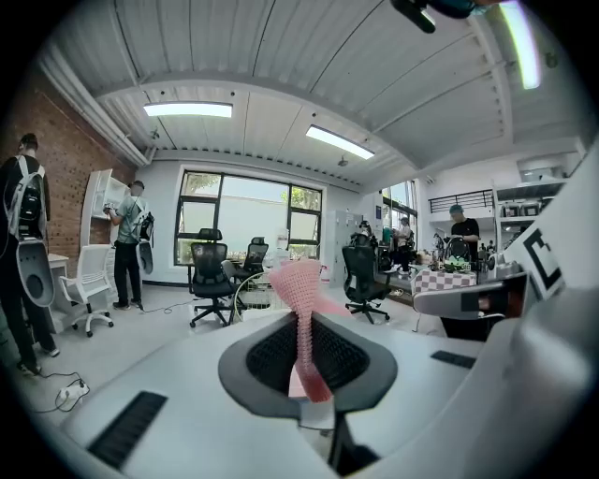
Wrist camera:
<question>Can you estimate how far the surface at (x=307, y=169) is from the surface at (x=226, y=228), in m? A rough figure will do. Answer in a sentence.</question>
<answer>They're about 2.4 m apart.</answer>
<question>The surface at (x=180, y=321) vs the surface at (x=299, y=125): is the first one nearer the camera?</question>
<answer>Yes.</answer>
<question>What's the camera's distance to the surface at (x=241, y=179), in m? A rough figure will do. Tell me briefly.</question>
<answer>Maybe 3.1 m.</answer>
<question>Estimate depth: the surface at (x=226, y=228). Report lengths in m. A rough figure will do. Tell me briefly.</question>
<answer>About 2.9 m from the camera.</answer>
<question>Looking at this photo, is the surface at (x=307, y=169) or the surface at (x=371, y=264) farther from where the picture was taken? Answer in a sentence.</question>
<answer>The more distant is the surface at (x=307, y=169).</answer>
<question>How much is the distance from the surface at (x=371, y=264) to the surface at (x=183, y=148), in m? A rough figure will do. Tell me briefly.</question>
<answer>Around 4.0 m, point to point.</answer>
